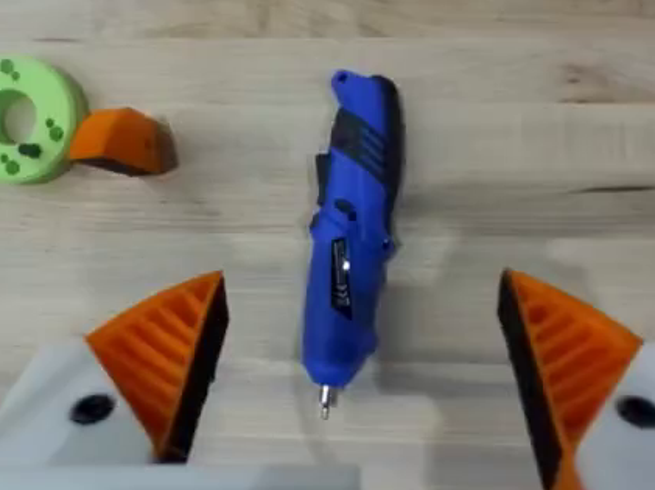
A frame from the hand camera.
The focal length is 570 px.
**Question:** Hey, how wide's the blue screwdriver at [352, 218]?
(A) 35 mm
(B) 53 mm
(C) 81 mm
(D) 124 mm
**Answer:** (B)

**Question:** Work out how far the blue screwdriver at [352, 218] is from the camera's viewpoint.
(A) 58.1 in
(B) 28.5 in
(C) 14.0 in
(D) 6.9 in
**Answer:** (C)

